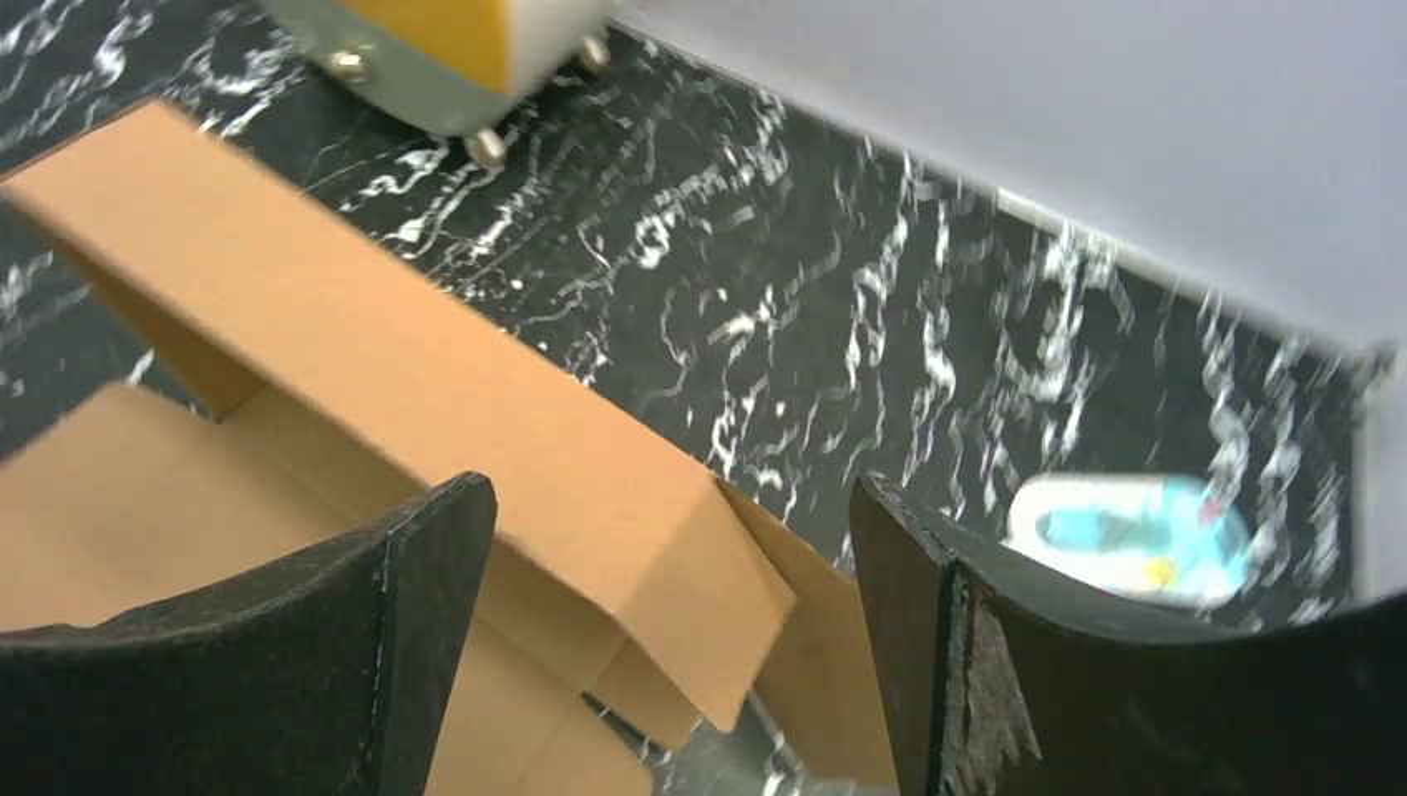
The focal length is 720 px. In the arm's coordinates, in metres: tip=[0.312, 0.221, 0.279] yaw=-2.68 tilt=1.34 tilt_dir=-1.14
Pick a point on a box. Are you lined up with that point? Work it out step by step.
Box: at (661, 601)
Spot straight below the gripper: (645, 574)
Gap right in the image ≈ 0.004 m
Gap up in the image ≈ -0.007 m
Image right, in the arm's axes = (cos(yaw), sin(yaw)) = (cos(-2.68), sin(-2.68)) = (-0.895, -0.445)
Image up, in the arm's axes = (-sin(yaw), cos(yaw)) = (0.445, -0.895)
Move = gap right * image right + gap up * image up = 0.004 * (-0.895, -0.445) + (-0.007) * (0.445, -0.895) = (-0.007, 0.004) m
New position = tip + move = (0.312, 0.221) + (-0.007, 0.004) = (0.305, 0.225) m
Length of the move = sqrt((-0.007)^2 + 0.004^2) = 0.008 m
Lined up (within 0.02 m)? 0.008 < 0.02, so yes
